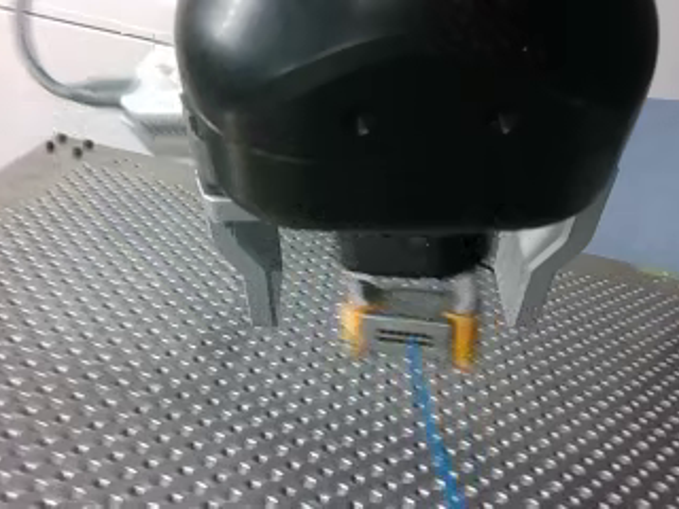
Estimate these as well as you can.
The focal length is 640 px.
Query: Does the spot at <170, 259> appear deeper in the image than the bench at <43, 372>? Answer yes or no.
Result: Yes
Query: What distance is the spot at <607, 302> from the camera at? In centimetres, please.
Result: The camera is 68.1 centimetres from the spot at <607, 302>.
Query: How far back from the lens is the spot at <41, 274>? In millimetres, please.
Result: Close to 510 millimetres.
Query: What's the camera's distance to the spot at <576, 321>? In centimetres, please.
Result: Somewhere near 62.8 centimetres.
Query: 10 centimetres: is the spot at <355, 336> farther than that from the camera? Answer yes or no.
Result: Yes
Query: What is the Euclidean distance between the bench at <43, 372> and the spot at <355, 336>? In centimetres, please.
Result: roughly 22.5 centimetres
